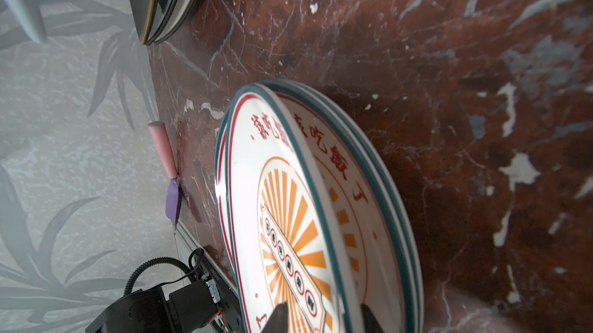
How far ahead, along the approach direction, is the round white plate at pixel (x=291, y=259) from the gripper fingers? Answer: Roughly 0.044m ahead of the tips.
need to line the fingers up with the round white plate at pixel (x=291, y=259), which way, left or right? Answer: Left!
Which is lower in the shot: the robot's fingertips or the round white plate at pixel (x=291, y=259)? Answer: In the shot, the robot's fingertips appear lower than the round white plate at pixel (x=291, y=259).
